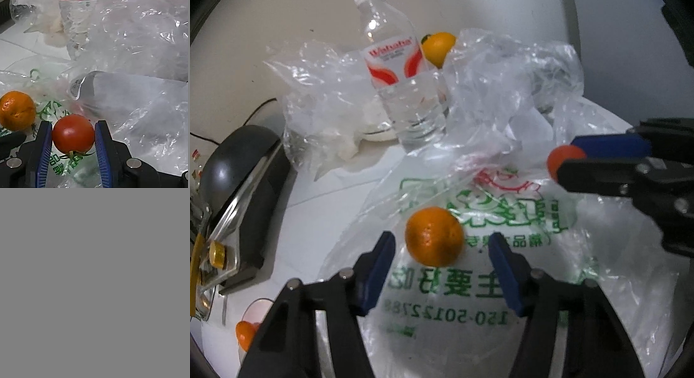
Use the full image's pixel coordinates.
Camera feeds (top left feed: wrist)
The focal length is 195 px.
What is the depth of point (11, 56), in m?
0.365
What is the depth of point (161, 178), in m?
0.070
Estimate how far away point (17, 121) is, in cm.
19.4
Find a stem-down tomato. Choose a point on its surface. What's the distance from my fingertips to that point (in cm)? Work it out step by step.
Where the fingertips would meet: at (74, 128), depth ≈ 12.9 cm
Stem-down tomato: at (74, 134), depth ≈ 11.3 cm
Ahead = object depth - fingertip depth = 11.3 - 12.9 = -1.6 cm
Right of the fingertips ≈ 0.0 cm
Down from the fingertips ≈ -0.1 cm
Total distance = √(ahead² + right² + down²) = √((-1.6)² + 0.0² + (-0.1)²) = 1.6 cm
